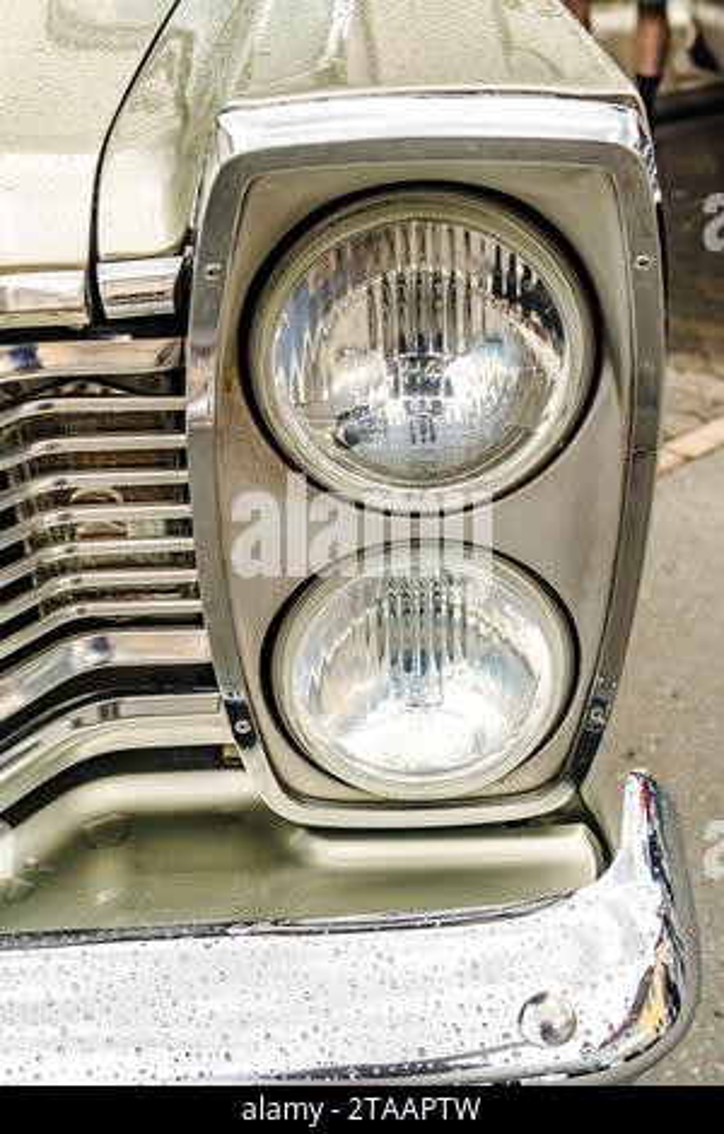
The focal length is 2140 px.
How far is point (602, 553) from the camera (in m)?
1.13
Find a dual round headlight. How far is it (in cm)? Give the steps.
Position in the image: (421, 428)
Endpoints: (421, 795), (425, 191)
Apparent span = √((425 - 421)² + (795 - 191)²) = 604 px
Physical span ≈ 30.7 cm
Depth = focal length · physical span / apparent span = 2140 · 30.7 / 604 = 108.8 cm
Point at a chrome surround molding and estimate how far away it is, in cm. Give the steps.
Position in the image: (558, 486)
Endpoints: (428, 819), (435, 95)
Apparent span = √((435 - 428)² + (819 - 95)²) = 724 px
Physical span ≈ 35.3 cm
Depth = focal length · physical span / apparent span = 2140 · 35.3 / 724 = 104.3 cm
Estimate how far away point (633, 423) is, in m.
1.08
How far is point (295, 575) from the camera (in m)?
1.13
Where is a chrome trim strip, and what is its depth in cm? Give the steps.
Position in the image: (141, 288)
Endpoints: (102, 293), (182, 281)
Apparent span = √((182 - 102)² + (293 - 281)²) = 81 px
Physical span ≈ 4.0 cm
Depth = focal length · physical span / apparent span = 2140 · 4.0 / 81 = 105.7 cm
